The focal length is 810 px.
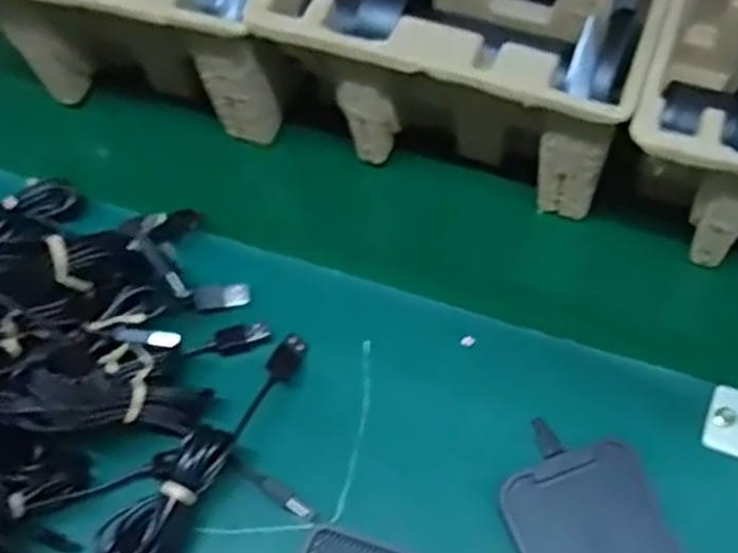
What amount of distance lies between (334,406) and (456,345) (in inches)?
3.16

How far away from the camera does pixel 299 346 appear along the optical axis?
47.6cm

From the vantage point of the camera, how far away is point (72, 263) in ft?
1.428

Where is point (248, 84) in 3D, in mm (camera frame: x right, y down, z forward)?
(-71, -116, 532)

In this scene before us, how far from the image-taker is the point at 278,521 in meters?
0.421

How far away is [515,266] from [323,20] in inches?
8.90

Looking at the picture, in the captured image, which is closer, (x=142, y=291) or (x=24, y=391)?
(x=24, y=391)

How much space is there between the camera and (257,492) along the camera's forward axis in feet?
1.405

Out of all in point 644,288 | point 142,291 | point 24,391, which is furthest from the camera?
point 644,288

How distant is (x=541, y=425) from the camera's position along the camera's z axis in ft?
1.444

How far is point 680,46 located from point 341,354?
0.281 meters

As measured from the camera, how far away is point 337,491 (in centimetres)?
43.1

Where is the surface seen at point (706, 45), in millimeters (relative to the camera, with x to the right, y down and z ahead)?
(207, -142, 491)

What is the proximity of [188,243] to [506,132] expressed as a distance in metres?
0.212

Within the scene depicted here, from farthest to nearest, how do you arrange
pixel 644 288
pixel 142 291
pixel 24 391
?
pixel 644 288
pixel 142 291
pixel 24 391

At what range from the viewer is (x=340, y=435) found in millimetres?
449

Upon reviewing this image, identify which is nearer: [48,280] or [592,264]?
[48,280]

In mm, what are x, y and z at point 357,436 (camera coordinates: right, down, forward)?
(-6, 90, 449)

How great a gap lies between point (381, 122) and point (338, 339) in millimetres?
143

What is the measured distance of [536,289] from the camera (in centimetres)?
60.0

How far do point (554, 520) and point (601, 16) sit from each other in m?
0.296

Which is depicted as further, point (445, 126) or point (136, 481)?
point (445, 126)

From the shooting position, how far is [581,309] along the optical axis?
0.574 m
